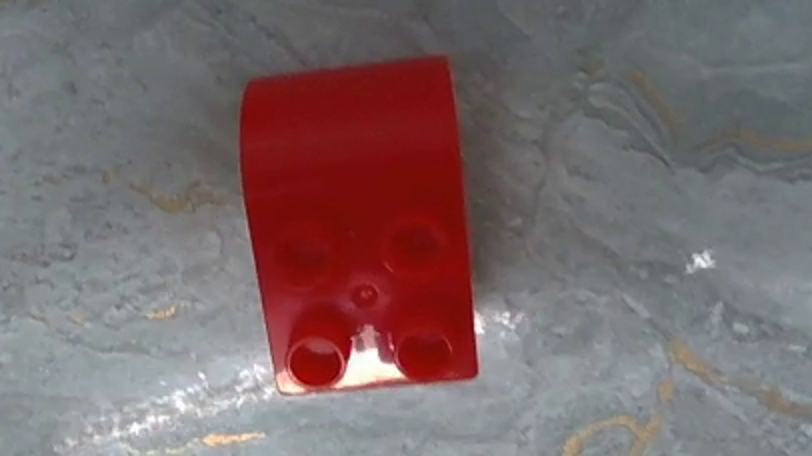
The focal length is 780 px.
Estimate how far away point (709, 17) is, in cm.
11.8
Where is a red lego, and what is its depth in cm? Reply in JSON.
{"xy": [351, 151], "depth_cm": 11.2}
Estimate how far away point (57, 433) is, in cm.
15.1
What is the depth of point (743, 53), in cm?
12.0
